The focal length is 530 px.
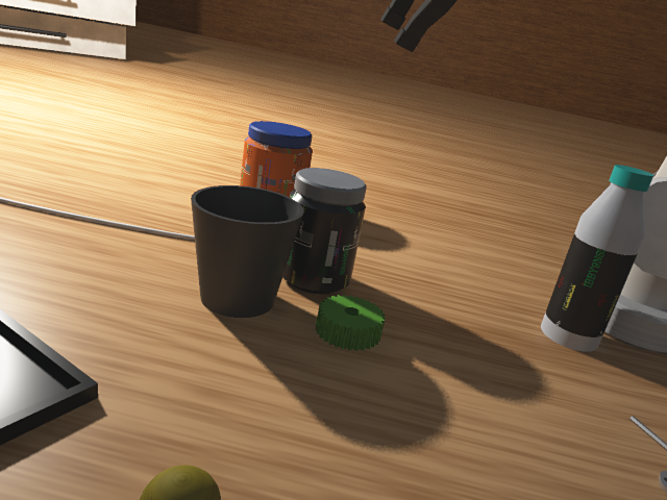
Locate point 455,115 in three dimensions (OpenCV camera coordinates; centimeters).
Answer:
(46.0, -50.6, 195.1)

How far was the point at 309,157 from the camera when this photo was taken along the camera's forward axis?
24.88 inches

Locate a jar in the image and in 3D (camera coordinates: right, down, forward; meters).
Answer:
(325, 230), at (-0.006, -0.016, 0.437)

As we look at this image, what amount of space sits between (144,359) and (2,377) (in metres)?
0.075

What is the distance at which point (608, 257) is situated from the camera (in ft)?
1.361

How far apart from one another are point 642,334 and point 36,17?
1.614 m

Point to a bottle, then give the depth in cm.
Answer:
[598, 263], 41.9 cm

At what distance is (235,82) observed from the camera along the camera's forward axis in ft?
5.401

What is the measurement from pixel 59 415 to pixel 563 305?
1.248 feet

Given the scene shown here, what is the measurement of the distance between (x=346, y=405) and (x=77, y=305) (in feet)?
0.683

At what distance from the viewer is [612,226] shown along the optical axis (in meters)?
0.409

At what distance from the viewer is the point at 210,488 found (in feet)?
0.745

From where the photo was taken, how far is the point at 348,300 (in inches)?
16.73

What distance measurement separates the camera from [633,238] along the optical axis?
40.7 centimetres

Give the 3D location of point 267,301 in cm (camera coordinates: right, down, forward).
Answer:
(-5.1, 4.0, 41.6)

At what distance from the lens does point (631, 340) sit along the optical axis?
468mm

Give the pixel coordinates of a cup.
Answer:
(242, 247)
